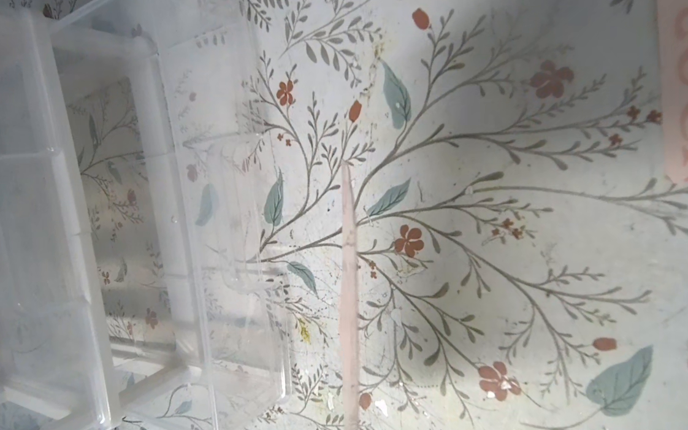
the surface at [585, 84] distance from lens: 160 millimetres.
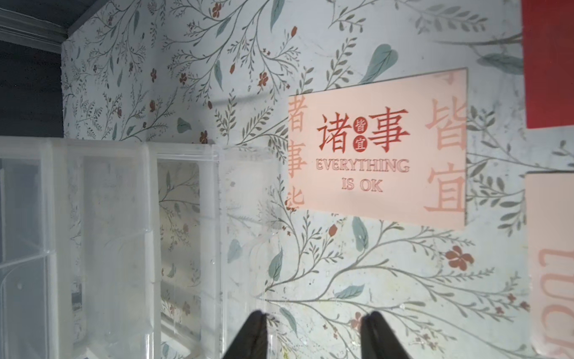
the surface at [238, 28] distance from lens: 290 millimetres.
